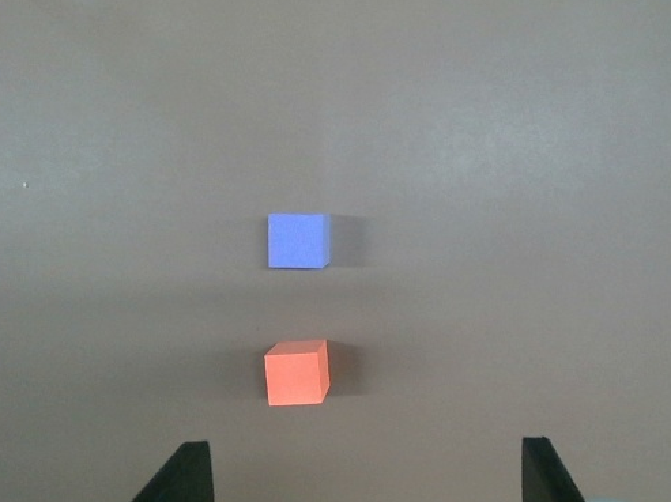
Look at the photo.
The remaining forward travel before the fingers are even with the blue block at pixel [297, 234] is 43.2 cm.
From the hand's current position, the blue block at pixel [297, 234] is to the left.
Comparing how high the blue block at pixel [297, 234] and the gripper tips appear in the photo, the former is higher.
